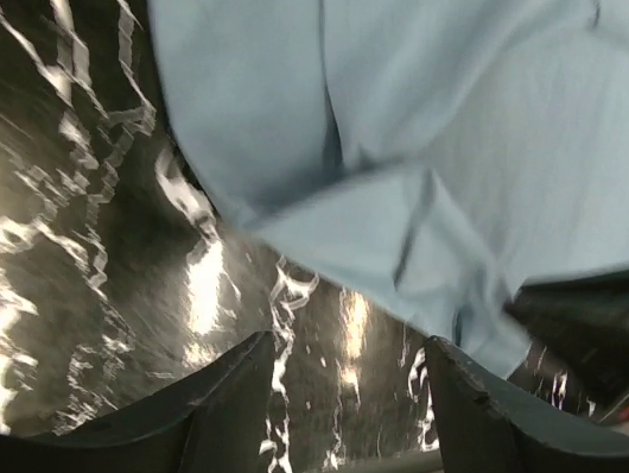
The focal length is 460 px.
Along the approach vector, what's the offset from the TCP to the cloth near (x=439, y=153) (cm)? 17.3
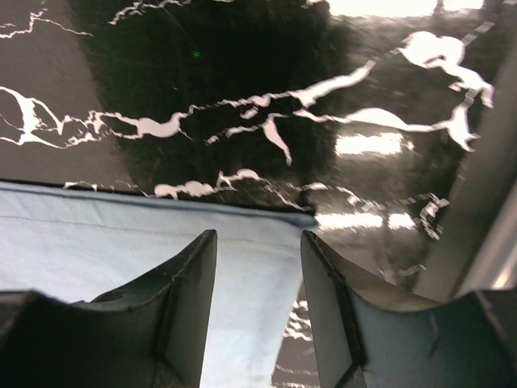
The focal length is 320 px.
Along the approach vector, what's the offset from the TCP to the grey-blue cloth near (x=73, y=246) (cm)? 1.4
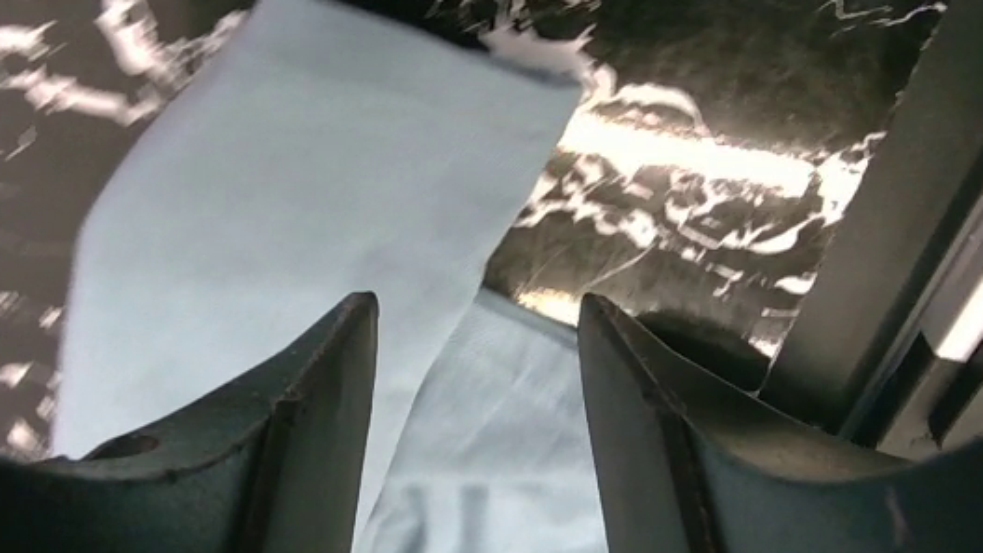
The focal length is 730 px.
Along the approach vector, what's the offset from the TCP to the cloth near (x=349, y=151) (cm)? 7.3
